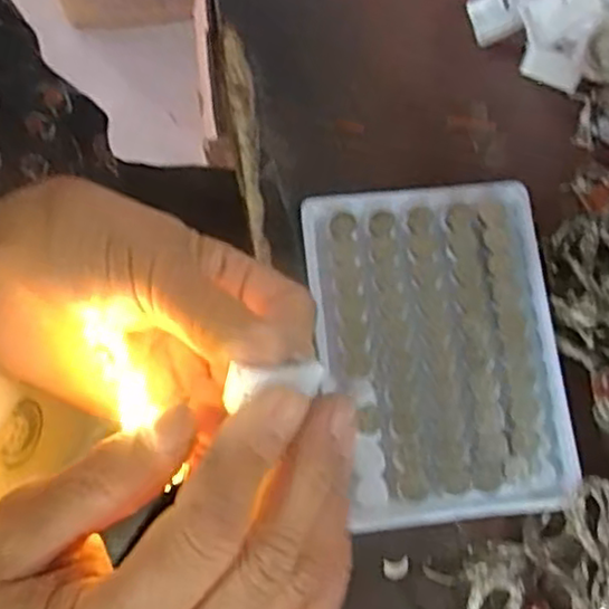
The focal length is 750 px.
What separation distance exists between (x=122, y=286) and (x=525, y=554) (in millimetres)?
178

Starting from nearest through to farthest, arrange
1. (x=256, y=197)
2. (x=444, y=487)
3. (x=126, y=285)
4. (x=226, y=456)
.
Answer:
(x=226, y=456)
(x=126, y=285)
(x=444, y=487)
(x=256, y=197)

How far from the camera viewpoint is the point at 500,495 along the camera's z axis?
0.28 m

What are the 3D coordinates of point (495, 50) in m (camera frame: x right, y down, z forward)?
(0.089, -0.119, 0.347)

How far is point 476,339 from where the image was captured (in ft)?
0.96

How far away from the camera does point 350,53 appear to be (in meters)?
0.35

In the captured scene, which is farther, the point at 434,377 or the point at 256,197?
the point at 256,197

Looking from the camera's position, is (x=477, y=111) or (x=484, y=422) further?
(x=477, y=111)

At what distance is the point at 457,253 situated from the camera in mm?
302

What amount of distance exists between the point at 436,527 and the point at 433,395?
0.05 meters

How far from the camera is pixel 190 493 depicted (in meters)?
0.19

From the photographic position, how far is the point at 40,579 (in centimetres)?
21.1

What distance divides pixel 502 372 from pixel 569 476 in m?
0.05

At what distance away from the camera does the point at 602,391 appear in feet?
0.95

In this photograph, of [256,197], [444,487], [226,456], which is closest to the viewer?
[226,456]

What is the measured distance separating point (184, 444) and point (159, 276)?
53 millimetres

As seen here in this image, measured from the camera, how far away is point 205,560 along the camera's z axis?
19.0cm

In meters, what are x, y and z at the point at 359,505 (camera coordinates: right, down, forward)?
(0.020, 0.074, 0.278)

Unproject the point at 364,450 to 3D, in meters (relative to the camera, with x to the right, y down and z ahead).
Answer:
(0.023, 0.055, 0.284)

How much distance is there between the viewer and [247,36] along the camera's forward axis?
0.35 meters

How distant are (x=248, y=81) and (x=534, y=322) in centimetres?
16.5

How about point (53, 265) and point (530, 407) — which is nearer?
point (53, 265)

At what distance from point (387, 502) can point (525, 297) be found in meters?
0.10
